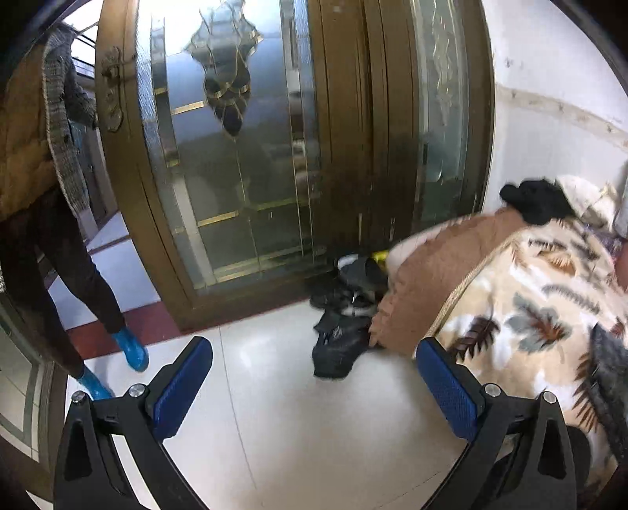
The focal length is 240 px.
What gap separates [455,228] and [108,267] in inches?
83.89

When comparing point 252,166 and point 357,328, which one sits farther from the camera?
point 357,328

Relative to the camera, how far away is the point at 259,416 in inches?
23.89

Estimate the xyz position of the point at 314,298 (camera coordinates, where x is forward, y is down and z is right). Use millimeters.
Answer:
(957, 115, 7)

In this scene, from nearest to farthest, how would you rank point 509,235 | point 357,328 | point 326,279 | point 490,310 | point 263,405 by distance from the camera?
point 490,310, point 509,235, point 263,405, point 357,328, point 326,279

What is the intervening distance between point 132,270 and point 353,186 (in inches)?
58.23

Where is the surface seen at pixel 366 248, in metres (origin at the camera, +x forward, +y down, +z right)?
(0.988, -0.088, 0.224)

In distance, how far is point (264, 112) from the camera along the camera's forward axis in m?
0.58

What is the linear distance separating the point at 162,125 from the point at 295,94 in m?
0.40

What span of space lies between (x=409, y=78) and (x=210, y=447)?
140.0 centimetres

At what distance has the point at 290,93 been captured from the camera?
57.2 cm

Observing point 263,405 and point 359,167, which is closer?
point 263,405

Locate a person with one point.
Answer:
(43, 177)

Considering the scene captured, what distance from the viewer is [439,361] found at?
8.5cm

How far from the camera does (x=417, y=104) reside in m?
0.70

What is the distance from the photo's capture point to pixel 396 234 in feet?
3.31

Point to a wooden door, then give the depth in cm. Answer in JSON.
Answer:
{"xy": [255, 157], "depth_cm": 65.3}

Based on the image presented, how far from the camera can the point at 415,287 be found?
1.485 ft

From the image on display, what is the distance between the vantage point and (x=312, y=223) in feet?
2.78
